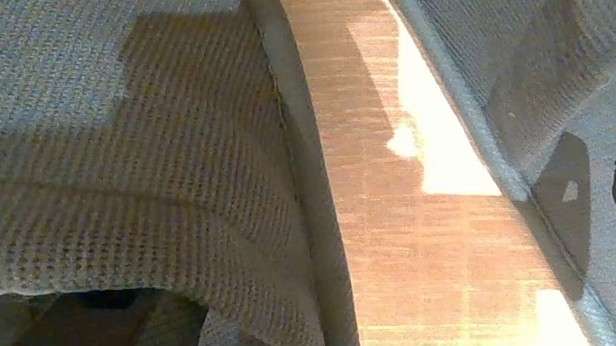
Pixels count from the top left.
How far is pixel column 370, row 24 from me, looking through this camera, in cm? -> It's roughly 17.1 cm from the lens.
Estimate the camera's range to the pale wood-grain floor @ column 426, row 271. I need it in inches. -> Looks like 6.6 in.
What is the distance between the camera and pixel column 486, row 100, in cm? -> It's about 15.2 cm away.
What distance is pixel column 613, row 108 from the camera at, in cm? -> 15.2 cm, roughly.
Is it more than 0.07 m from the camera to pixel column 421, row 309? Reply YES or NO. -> YES
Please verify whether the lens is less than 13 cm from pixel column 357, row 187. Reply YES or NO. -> NO
